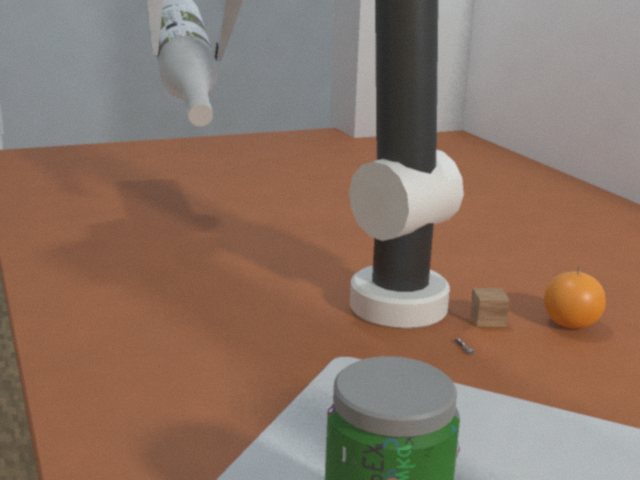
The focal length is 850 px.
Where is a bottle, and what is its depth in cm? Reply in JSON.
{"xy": [187, 59], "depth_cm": 109.7}
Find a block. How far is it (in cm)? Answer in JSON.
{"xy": [489, 307], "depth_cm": 92.6}
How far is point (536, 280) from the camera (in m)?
1.06
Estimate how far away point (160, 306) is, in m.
0.96
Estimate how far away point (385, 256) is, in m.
0.92
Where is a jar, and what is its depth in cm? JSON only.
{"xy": [392, 422], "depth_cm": 50.5}
